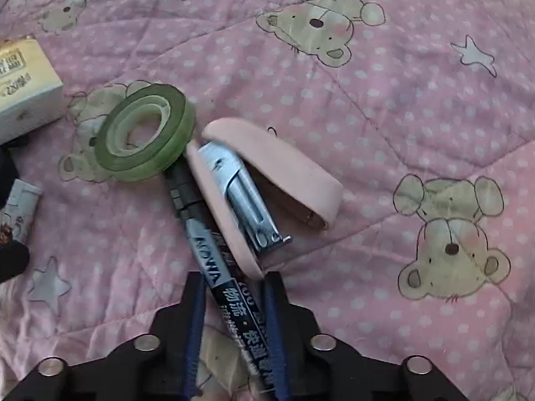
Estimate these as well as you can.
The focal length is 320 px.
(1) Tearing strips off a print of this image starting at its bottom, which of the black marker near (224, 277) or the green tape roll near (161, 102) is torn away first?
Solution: the black marker
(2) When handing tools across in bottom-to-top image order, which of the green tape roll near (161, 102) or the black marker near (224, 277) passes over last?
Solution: the green tape roll
